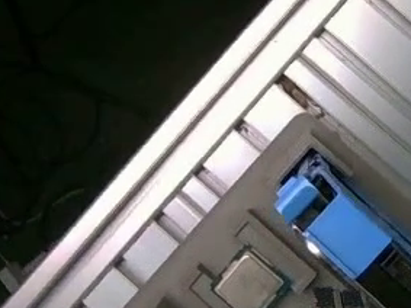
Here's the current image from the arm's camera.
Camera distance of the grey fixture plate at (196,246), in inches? Roughly 14.9 inches.
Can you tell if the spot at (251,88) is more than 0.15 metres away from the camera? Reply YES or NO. YES
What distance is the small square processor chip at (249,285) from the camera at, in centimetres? Roughly 36.2 centimetres.
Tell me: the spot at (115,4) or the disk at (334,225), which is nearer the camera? Going with the disk at (334,225).
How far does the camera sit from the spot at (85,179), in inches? 50.3 inches, roughly.
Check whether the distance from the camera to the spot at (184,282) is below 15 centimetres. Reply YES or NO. NO
